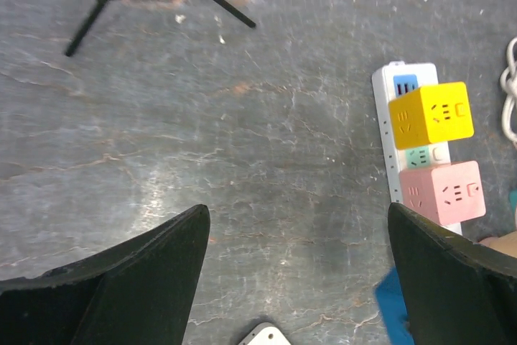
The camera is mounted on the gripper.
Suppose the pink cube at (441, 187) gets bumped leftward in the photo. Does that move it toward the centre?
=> yes
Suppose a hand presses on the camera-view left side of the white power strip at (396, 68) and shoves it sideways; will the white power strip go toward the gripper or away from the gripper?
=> away from the gripper
